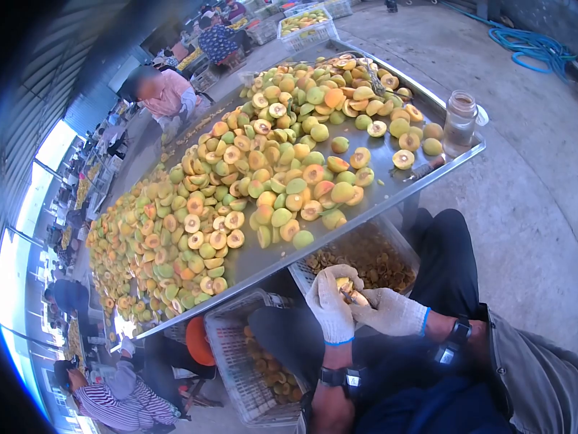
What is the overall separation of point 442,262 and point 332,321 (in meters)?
0.26

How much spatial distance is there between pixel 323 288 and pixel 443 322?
21.3cm

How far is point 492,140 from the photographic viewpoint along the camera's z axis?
2.678 feet

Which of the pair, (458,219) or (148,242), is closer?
(458,219)

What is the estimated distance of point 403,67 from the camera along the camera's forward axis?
4.287 ft

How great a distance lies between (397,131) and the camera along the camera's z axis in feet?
1.92

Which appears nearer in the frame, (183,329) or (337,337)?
(337,337)

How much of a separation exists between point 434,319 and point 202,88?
3518 mm

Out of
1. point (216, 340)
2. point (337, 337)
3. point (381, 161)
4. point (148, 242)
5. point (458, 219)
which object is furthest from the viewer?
point (216, 340)

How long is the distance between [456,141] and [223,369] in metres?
1.15

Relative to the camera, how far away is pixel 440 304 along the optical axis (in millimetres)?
367

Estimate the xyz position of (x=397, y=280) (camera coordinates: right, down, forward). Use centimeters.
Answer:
(38.0, 22.7, 70.5)

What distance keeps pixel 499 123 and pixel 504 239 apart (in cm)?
83.5

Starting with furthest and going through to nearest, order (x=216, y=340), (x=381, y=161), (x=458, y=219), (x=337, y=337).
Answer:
1. (x=216, y=340)
2. (x=381, y=161)
3. (x=458, y=219)
4. (x=337, y=337)

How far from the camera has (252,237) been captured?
0.72 metres

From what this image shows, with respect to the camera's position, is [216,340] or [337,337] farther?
[216,340]

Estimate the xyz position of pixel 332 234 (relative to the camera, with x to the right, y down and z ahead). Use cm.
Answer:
(10.7, 4.3, 54.2)

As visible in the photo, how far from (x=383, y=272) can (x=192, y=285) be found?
2.278ft

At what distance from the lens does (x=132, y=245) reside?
32.96 inches

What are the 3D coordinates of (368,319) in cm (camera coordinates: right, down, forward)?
(12.2, 16.3, 31.0)

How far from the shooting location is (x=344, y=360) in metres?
0.33

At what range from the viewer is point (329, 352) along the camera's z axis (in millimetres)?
334

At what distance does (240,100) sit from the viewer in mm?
1195
